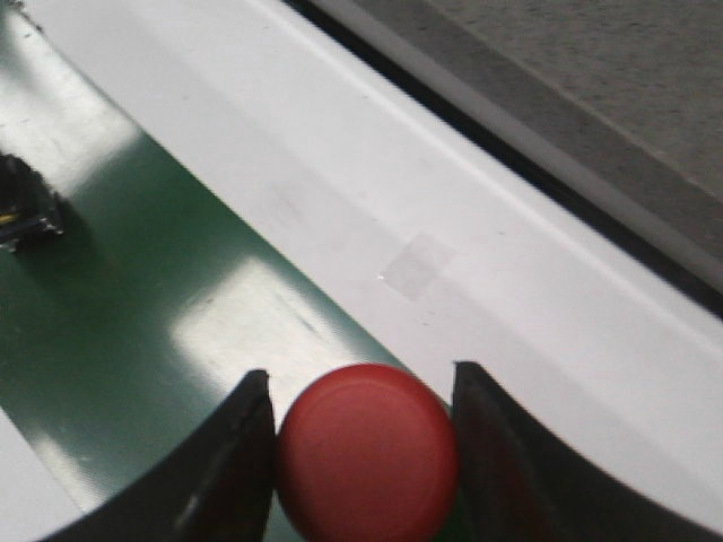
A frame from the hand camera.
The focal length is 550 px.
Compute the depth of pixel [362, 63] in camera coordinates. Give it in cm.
43.4
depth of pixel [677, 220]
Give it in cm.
30.3
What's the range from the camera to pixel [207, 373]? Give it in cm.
27.0
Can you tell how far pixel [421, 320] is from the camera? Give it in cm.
34.8
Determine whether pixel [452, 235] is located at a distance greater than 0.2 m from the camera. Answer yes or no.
Yes
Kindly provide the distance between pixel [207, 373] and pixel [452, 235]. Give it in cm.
18.4
